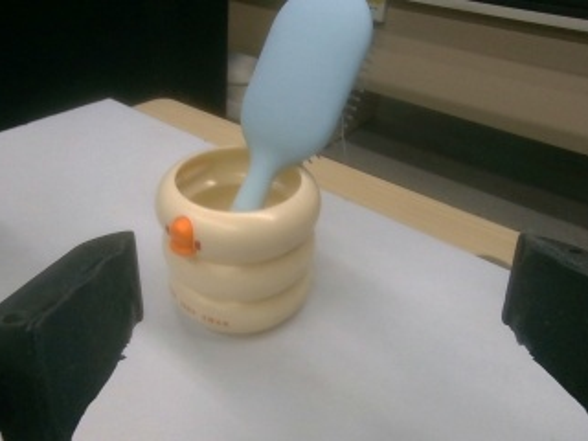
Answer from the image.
Can you measure the cup seen at <237, 263> to the brush seen at <307, 83>?
Answer:
Just about 11.4 cm.
Which of the cup seen at <237, 263> and the spot at <142, 74> is at the front, depth-wise?
Answer:
The closer one is the cup seen at <237, 263>.
Is it the spot at <361, 327> or the spot at <175, 388> that's farther from the camera?
Answer:
That's the spot at <361, 327>.
Find the distance between the spot at <421, 149> and the camera.
Answer:
About 203.3 cm.
What's the distance from my viewpoint to the brush seen at <307, 83>?
Answer:
23.9 cm, roughly.
The spot at <135, 85> farther than the spot at <160, 252> by?
Answer:
About 114.8 cm.
How far back from the lens is the spot at <469, 373>?
Answer:
Close to 26.8 cm.
